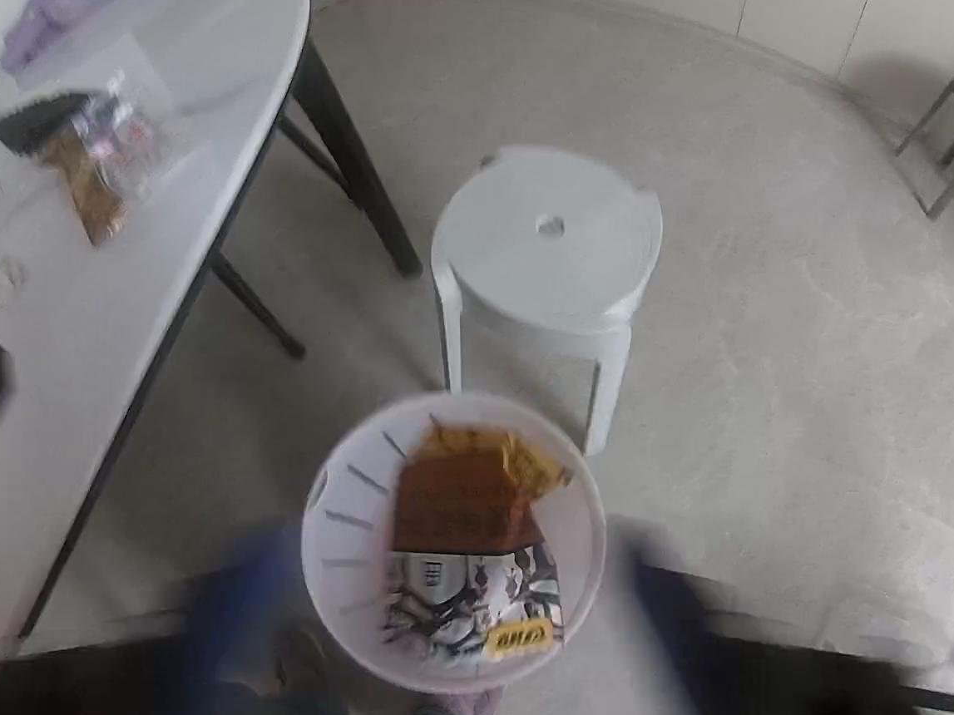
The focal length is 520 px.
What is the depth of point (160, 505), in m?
1.024
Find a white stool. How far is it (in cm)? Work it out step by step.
Position in the image: (551, 242)
Endpoints: (432, 262), (631, 318)
Apparent size = sqrt((631 - 432)^2 + (318 - 262)^2) = 207 px
Actual size ≈ 24.7 cm
Depth = focal length * actual size / apparent size = 520 * 24.7 / 207 = 62.0 cm
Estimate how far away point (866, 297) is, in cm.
93.3
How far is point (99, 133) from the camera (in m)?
0.255
